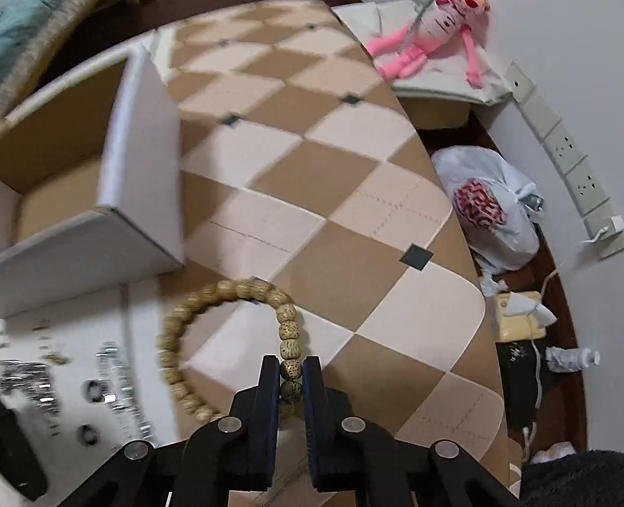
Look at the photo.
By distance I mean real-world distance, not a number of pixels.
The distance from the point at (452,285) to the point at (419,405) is 6.4 centimeters.
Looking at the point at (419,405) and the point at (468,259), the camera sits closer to the point at (419,405).
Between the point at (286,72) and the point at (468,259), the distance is 18.7 centimeters.
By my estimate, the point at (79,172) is 17.9 centimeters from the camera.
